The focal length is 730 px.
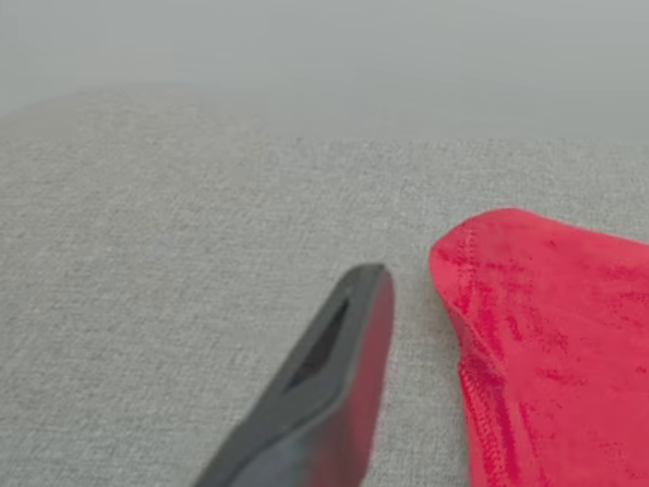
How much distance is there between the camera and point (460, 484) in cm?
22.6

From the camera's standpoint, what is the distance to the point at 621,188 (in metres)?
0.36

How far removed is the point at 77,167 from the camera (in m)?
0.41

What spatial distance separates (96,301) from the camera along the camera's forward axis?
0.32 meters

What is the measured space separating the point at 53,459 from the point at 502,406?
0.14 metres

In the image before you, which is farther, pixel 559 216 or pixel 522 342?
pixel 559 216

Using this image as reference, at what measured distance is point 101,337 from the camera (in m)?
0.30

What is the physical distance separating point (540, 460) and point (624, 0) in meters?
0.59

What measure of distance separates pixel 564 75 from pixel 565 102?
0.097ft

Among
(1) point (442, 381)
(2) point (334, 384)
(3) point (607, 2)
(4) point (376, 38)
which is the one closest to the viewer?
(2) point (334, 384)

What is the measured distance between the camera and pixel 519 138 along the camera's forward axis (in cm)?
41.5

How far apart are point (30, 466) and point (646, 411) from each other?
194 millimetres

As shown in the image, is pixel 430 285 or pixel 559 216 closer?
pixel 430 285

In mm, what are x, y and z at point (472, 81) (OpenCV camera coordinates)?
(153, -172, 769)

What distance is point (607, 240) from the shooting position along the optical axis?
29.8 centimetres

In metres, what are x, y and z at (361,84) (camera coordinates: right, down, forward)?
(0.040, -0.168, 0.800)

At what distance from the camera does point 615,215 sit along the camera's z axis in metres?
0.33

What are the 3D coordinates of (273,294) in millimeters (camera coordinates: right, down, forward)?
(-18, 20, 308)

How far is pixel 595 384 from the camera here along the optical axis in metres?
0.24

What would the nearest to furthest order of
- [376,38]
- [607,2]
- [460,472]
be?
[460,472] → [607,2] → [376,38]

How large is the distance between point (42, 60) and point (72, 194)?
568 millimetres

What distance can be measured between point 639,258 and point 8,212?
28.1 centimetres
